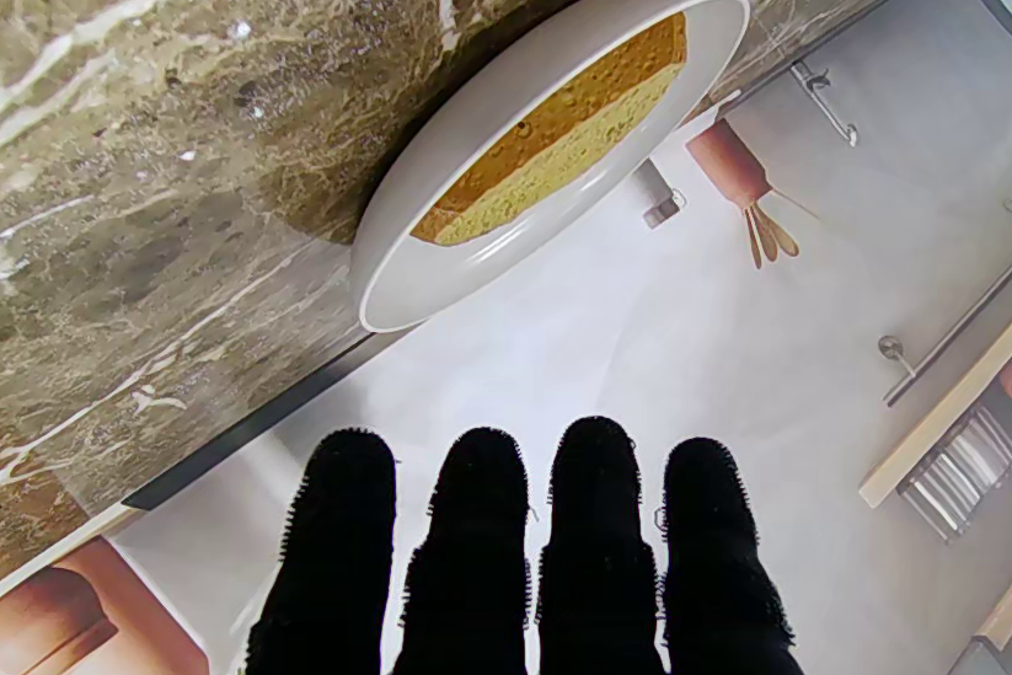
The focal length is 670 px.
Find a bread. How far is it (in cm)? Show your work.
Position in the image: (592, 111)
Opposite edges: (434, 242), (685, 37)
Size in pixels = √((685 - 434)² + (242 - 37)²) = 324 px
True size ≈ 15.1 cm
Distance from the camera = focal length · true size / size in pixels = 670 · 15.1 / 324 = 31.2 cm
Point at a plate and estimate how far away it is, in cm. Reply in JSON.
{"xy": [598, 25], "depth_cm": 25.2}
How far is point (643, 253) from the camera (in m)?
0.729
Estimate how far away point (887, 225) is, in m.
0.823
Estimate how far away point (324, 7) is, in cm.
18.2
